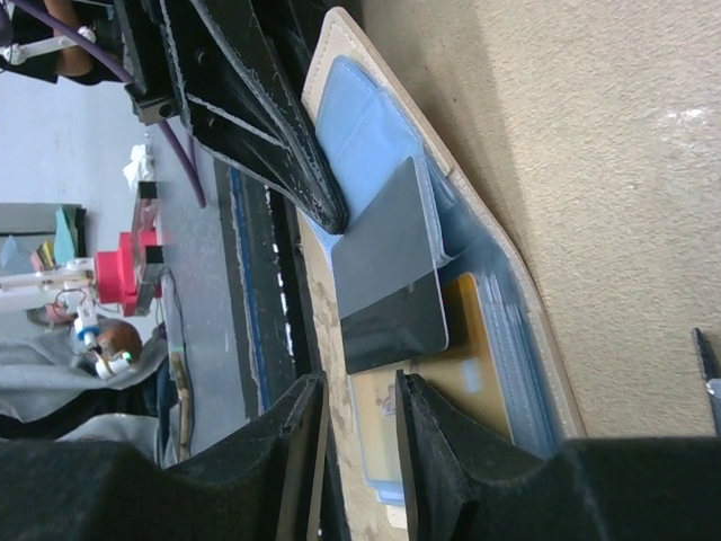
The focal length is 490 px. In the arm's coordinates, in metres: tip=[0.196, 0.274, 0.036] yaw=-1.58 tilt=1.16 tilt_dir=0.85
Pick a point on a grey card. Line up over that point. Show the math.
Grey card: pixel (390, 259)
Where the gripper would land: (414, 353)
Error right in the picture ~ -0.011 m
Error up in the picture ~ 0.029 m
Picture right, in the arm's axes = (cos(yaw), sin(yaw)) = (cos(-1.58), sin(-1.58)) = (-0.009, -1.000)
Picture up, in the arm's axes = (-sin(yaw), cos(yaw)) = (1.000, -0.009)
Move = error right * picture right + error up * picture up = -0.011 * (-0.009, -1.000) + 0.029 * (1.000, -0.009) = (0.029, 0.011) m
Target = tip + move = (0.196, 0.274) + (0.029, 0.011) = (0.225, 0.285) m
Distance to move = sqrt(0.029**2 + 0.011**2) = 0.031 m
Lined up to begin with (within 0.02 m)? 0.031 >= 0.02, so no
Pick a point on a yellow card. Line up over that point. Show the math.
Yellow card: pixel (474, 361)
Where the gripper would land: (414, 353)
Error right in the picture ~ 0.022 m
Error up in the picture ~ 0.002 m
Picture right, in the arm's axes = (cos(yaw), sin(yaw)) = (cos(-1.58), sin(-1.58)) = (-0.009, -1.000)
Picture up, in the arm's axes = (-sin(yaw), cos(yaw)) = (1.000, -0.009)
Move = error right * picture right + error up * picture up = 0.022 * (-0.009, -1.000) + 0.002 * (1.000, -0.009) = (0.002, -0.022) m
Target = tip + move = (0.196, 0.274) + (0.002, -0.022) = (0.198, 0.252) m
Distance to move = sqrt(0.002**2 + (-0.022)**2) = 0.022 m
Lined up to begin with (within 0.02 m)? 0.022 >= 0.02, so no
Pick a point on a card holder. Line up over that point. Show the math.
Card holder: pixel (367, 125)
Where the gripper would land: (414, 353)
Error right in the picture ~ -0.013 m
Error up in the picture ~ 0.071 m
Picture right, in the arm's axes = (cos(yaw), sin(yaw)) = (cos(-1.58), sin(-1.58)) = (-0.009, -1.000)
Picture up, in the arm's axes = (-sin(yaw), cos(yaw)) = (1.000, -0.009)
Move = error right * picture right + error up * picture up = -0.013 * (-0.009, -1.000) + 0.071 * (1.000, -0.009) = (0.071, 0.012) m
Target = tip + move = (0.196, 0.274) + (0.071, 0.012) = (0.267, 0.286) m
Distance to move = sqrt(0.071**2 + 0.012**2) = 0.072 m
Lined up to begin with (within 0.02 m)? 0.072 >= 0.02, so no
